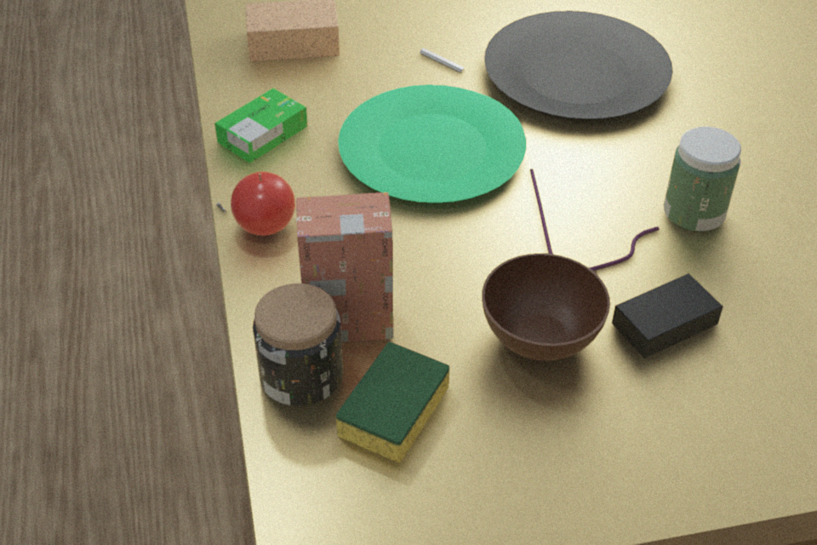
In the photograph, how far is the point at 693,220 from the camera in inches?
53.87

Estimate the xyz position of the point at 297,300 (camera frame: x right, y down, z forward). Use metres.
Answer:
(-0.113, 0.028, 1.158)

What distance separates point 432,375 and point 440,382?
1.2cm

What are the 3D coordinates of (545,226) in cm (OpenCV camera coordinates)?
(16.8, -5.7, 138.3)

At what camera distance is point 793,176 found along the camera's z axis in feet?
4.791

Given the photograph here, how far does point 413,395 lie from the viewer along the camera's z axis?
115.7cm

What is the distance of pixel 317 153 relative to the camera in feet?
4.882

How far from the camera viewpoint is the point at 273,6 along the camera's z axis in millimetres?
1648

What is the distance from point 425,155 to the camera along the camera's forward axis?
1.480m

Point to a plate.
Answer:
(578, 64)

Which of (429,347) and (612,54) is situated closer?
(429,347)

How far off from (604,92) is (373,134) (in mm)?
336

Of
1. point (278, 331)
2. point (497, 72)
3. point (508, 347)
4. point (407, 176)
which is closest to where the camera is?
point (278, 331)

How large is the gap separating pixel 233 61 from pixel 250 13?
0.074m

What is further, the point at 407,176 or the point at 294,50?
the point at 294,50

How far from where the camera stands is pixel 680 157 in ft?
4.395

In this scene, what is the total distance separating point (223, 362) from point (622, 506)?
1.291m

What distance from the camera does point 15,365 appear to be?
2.250 meters
